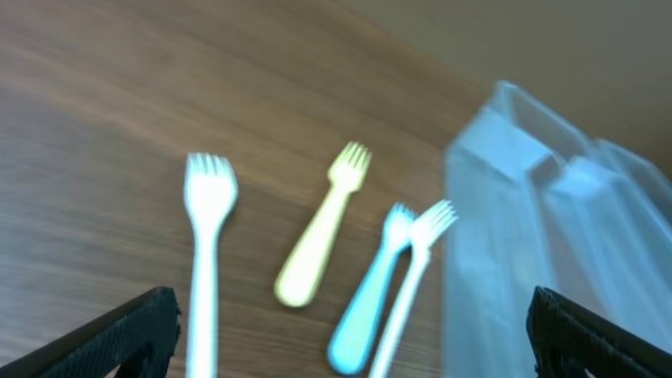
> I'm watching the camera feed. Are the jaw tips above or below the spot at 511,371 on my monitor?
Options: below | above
above
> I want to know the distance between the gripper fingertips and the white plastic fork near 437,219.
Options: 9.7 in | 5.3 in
9.7 in
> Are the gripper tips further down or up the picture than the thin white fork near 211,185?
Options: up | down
down
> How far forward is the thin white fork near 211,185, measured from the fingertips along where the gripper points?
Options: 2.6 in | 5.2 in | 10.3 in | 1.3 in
5.2 in
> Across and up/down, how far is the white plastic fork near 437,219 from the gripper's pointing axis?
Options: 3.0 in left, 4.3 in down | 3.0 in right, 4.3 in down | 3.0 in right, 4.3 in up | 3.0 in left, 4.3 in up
3.0 in right, 4.3 in down
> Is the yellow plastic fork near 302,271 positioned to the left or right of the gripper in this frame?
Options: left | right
left
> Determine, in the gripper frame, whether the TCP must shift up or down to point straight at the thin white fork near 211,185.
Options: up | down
down
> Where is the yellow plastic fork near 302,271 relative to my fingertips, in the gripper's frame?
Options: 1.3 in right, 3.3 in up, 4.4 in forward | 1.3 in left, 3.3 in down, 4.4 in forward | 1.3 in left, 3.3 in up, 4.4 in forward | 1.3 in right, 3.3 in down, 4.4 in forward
1.3 in left, 3.3 in down, 4.4 in forward
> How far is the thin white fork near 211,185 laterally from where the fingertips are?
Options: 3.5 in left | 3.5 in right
3.5 in left
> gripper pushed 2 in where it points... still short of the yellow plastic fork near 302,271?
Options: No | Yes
Yes
